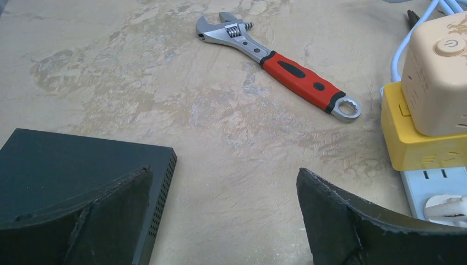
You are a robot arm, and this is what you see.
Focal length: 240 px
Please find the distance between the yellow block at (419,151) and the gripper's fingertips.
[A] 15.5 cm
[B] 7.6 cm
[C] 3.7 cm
A
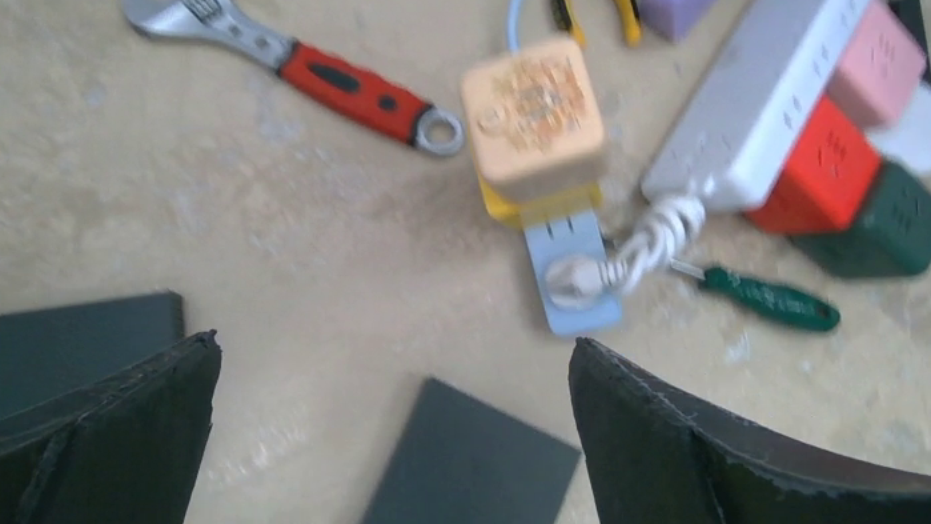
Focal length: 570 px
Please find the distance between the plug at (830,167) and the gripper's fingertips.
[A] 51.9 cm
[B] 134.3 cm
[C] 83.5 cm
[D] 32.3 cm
D
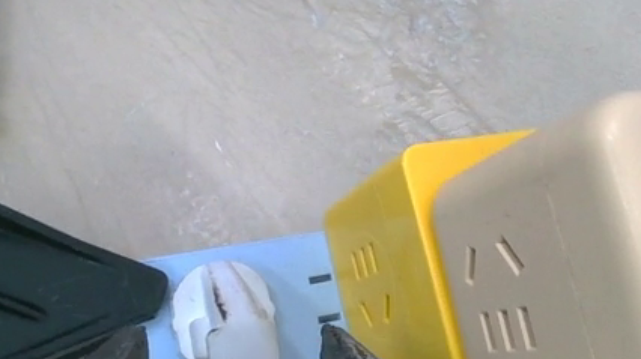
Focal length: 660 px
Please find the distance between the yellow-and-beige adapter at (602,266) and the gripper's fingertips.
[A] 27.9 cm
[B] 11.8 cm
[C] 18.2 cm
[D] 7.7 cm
D
